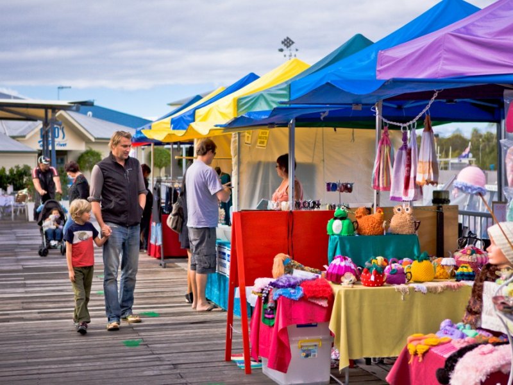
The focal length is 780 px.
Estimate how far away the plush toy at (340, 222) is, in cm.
584.4
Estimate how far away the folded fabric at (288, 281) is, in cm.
524.6
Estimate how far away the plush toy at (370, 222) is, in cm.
589.1
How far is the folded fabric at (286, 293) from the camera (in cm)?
510.5
